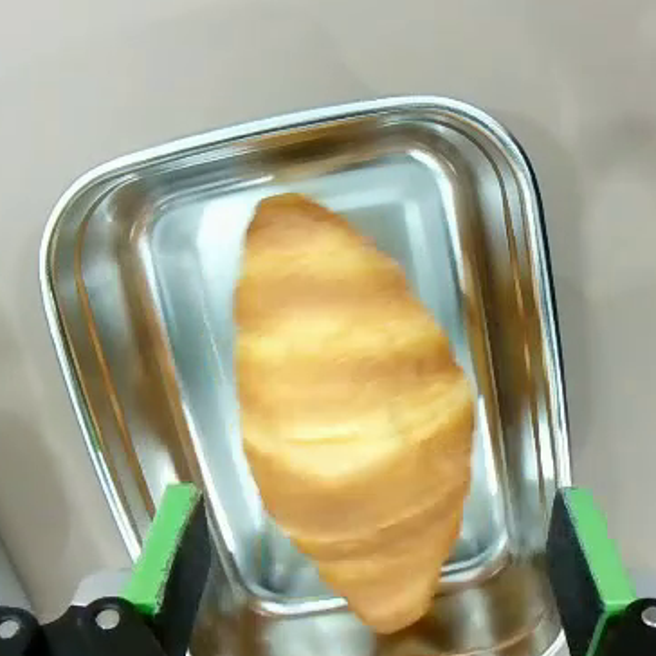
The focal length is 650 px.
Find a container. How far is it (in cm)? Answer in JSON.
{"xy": [426, 173], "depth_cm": 20.0}
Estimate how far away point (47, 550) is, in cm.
23.3
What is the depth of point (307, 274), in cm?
17.6
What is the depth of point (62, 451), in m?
0.223
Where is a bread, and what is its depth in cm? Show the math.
Location: (354, 393)
Opposite edges: (241, 416), (472, 409)
Size in pixels = √((472 - 241)² + (416 - 409)²) = 231 px
True size ≈ 6.6 cm
Depth = focal length · true size / size in pixels = 650 · 6.6 / 231 = 18.6 cm
